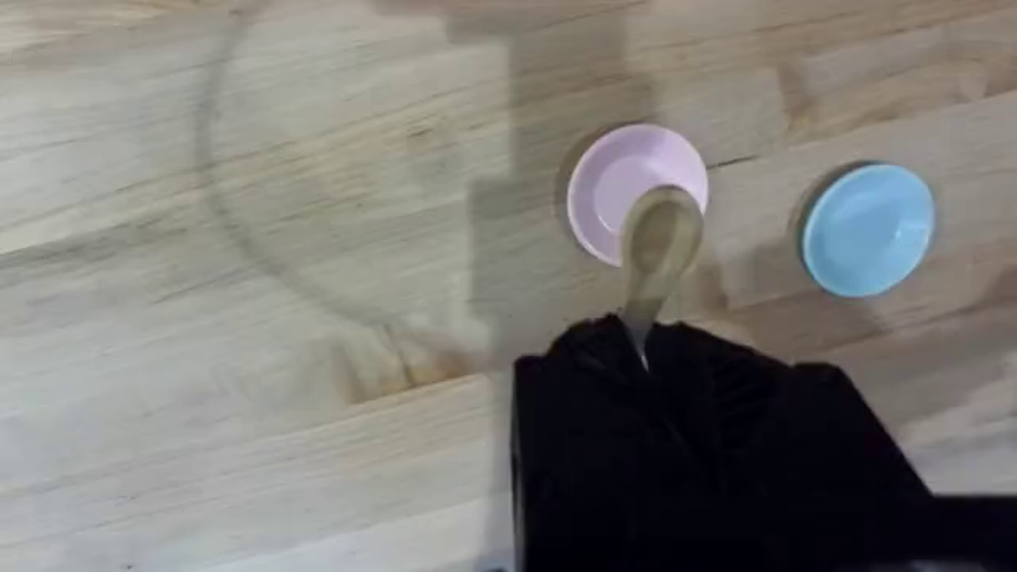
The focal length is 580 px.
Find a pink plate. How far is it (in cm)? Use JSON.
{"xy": [612, 181], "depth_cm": 32.3}
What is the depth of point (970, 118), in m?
0.335
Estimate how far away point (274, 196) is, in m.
0.312
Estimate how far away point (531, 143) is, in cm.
31.6
